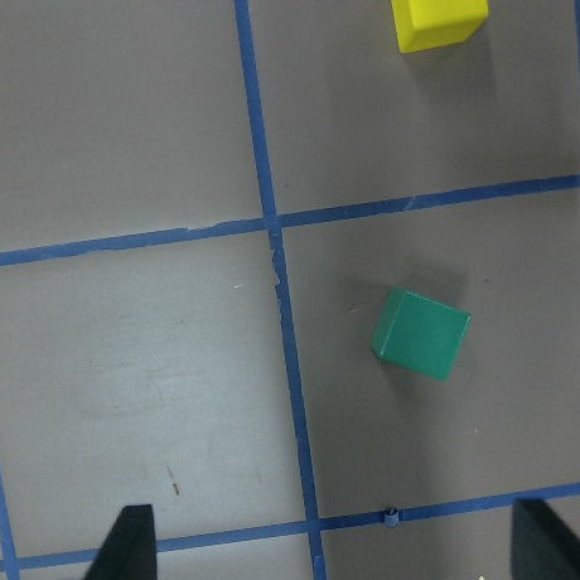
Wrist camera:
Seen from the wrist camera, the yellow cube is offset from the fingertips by 0.080 m right.
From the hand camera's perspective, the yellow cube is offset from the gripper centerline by 0.214 m up.
